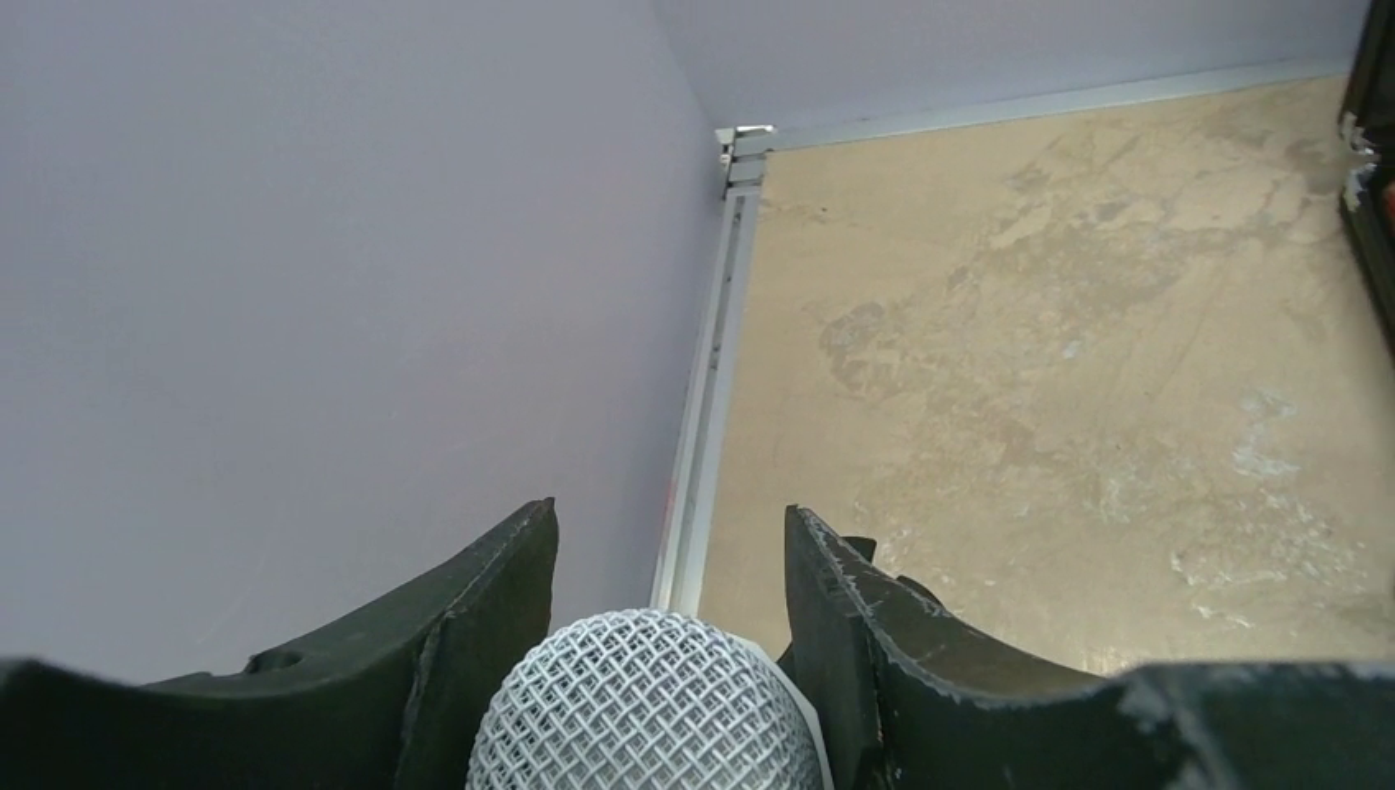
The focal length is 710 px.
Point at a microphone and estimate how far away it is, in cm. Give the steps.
Pixel: (647, 703)
Edges: (492, 699), (803, 699)
Span in the image = 803 − 492 = 311 px
Physical span ≈ 4.2 cm
Depth = focal length × physical span ÷ span in the image = 710 × 4.2 ÷ 311 = 9.6 cm
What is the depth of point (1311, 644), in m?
0.378
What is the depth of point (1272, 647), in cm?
38.4
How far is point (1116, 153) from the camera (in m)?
0.525
